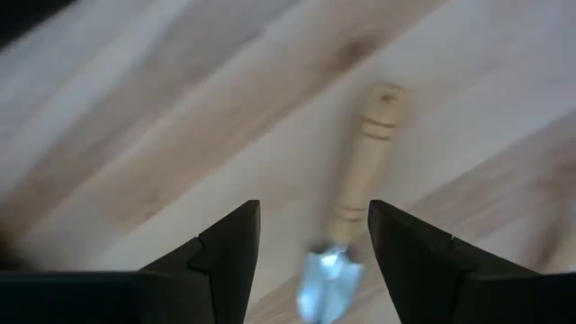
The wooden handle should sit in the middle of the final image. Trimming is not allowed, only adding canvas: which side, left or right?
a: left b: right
b
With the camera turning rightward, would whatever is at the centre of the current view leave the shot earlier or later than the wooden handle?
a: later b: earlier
b
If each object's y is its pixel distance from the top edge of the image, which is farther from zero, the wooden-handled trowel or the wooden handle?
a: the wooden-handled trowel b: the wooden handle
a
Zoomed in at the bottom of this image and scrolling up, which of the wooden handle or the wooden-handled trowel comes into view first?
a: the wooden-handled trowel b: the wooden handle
a
